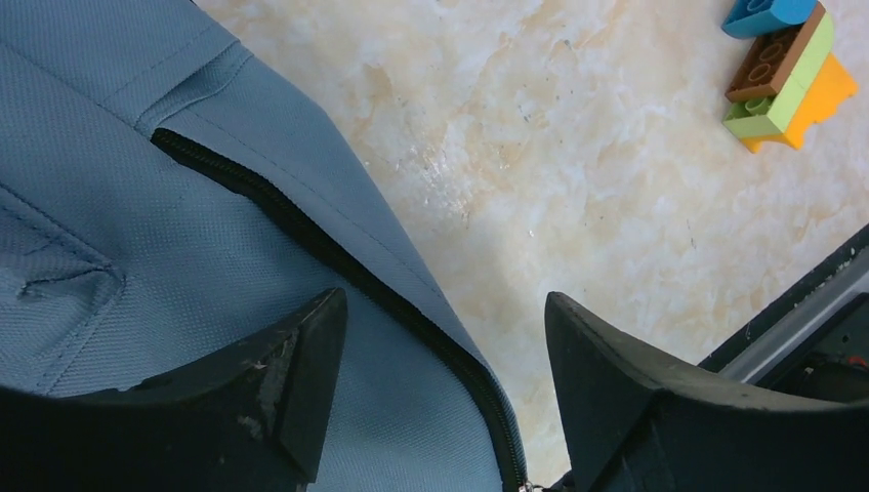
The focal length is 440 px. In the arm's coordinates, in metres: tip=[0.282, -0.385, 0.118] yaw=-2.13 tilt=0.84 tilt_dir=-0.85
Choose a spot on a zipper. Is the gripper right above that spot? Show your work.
Zipper: pixel (194, 156)
Spot straight below the gripper: (432, 297)
Gap right in the picture ≈ -0.076 m
Gap up in the picture ≈ 0.047 m
Picture right, in the arm's axes = (cos(yaw), sin(yaw)) = (cos(-2.13), sin(-2.13)) = (-0.531, -0.848)
Picture up, in the arm's axes = (-sin(yaw), cos(yaw)) = (0.848, -0.531)
Move = gap right · picture right + gap up · picture up = -0.076 · (-0.531, -0.848) + 0.047 · (0.848, -0.531) = (0.080, 0.039) m
Goal = tip + move = (0.282, -0.385) + (0.080, 0.039) = (0.362, -0.346) m
Distance to move = √(0.080² + 0.039²) = 0.089 m
Lined up (within 0.02 m)? 0.089 ≥ 0.02, so no
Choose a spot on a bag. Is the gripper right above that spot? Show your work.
Bag: pixel (194, 210)
Spot straight below the gripper: (432, 297)
Gap right in the picture ≈ -0.076 m
Gap up in the picture ≈ 0.030 m
Picture right, in the arm's axes = (cos(yaw), sin(yaw)) = (cos(-2.13), sin(-2.13)) = (-0.531, -0.848)
Picture up, in the arm's axes = (-sin(yaw), cos(yaw)) = (0.848, -0.531)
Move = gap right · picture right + gap up · picture up = -0.076 · (-0.531, -0.848) + 0.030 · (0.848, -0.531) = (0.066, 0.049) m
Goal = tip + move = (0.282, -0.385) + (0.066, 0.049) = (0.348, -0.336) m
Distance to move = √(0.066² + 0.049²) = 0.082 m
Lined up (within 0.02 m)? 0.082 ≥ 0.02, so no
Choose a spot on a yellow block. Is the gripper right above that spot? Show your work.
Yellow block: pixel (834, 87)
Spot straight below the gripper: (432, 297)
Gap right in the picture ≈ 0.293 m
Gap up in the picture ≈ 0.115 m
Picture right, in the arm's axes = (cos(yaw), sin(yaw)) = (cos(-2.13), sin(-2.13)) = (-0.531, -0.848)
Picture up, in the arm's axes = (-sin(yaw), cos(yaw)) = (0.848, -0.531)
Move = gap right · picture right + gap up · picture up = 0.293 · (-0.531, -0.848) + 0.115 · (0.848, -0.531) = (-0.058, -0.310) m
Goal = tip + move = (0.282, -0.385) + (-0.058, -0.310) = (0.224, -0.695) m
Distance to move = √((-0.058)² + (-0.310)²) = 0.315 m
Lined up (within 0.02 m)? 0.315 ≥ 0.02, so no
